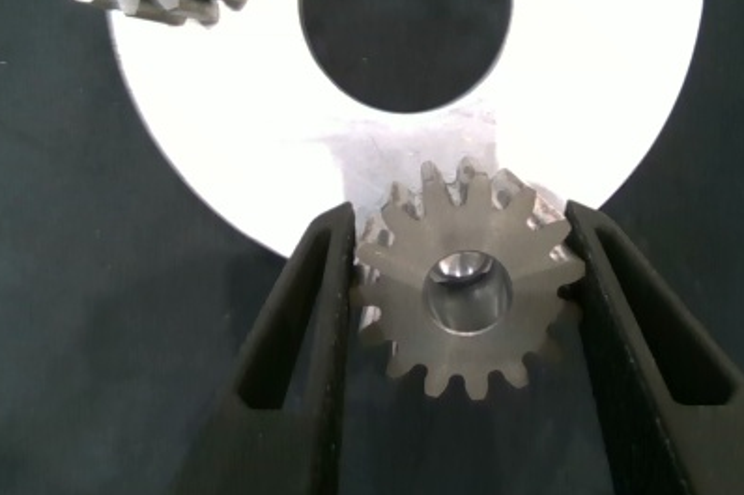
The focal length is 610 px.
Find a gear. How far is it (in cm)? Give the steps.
Position in the image: (440, 232)
Opposite edges: (415, 365), (512, 176)
Apparent size = sqrt((512 - 415)^2 + (365 - 176)^2) = 212 px
Actual size: about 3.8 cm
Depth = focal length * actual size / apparent size = 610 * 3.8 / 212 = 10.9 cm
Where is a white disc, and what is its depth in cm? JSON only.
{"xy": [283, 150], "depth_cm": 14.6}
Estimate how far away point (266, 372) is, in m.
0.09
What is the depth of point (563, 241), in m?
0.11
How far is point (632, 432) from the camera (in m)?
0.08
